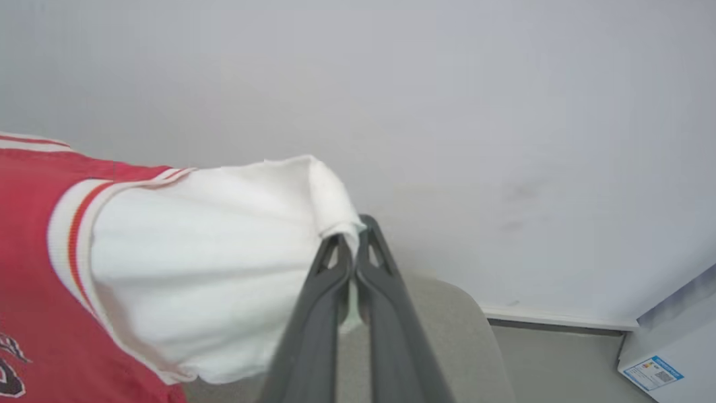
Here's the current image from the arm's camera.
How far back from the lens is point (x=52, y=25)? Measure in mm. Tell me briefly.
Point (x=52, y=25) sits 394 millimeters from the camera.
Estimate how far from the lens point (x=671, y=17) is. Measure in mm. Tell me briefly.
Point (x=671, y=17) lies at roughly 418 millimeters from the camera.
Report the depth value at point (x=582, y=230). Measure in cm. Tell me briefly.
Seen from the camera, point (x=582, y=230) lies at a depth of 65.9 centimeters.
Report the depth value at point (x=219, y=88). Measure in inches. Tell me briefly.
The camera sees point (x=219, y=88) at a depth of 17.9 inches.
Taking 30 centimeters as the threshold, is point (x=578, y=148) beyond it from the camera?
Yes.
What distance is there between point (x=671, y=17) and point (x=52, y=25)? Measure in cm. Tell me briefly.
The distance of point (x=671, y=17) from point (x=52, y=25) is about 80.0 centimeters.
